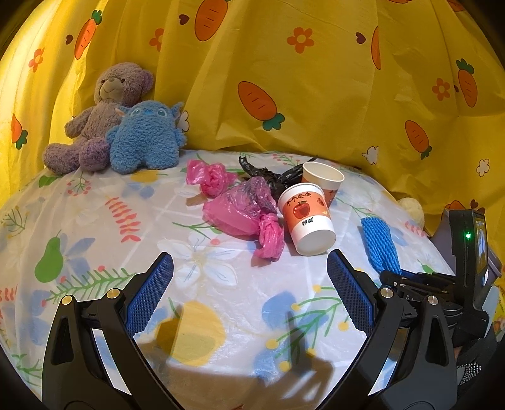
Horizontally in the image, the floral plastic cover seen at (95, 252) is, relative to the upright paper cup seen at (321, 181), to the left.
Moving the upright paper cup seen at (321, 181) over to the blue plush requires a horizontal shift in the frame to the left.
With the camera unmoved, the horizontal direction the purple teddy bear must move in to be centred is right.
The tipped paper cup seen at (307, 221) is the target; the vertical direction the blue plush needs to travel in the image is down.
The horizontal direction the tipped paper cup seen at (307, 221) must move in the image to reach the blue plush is left.
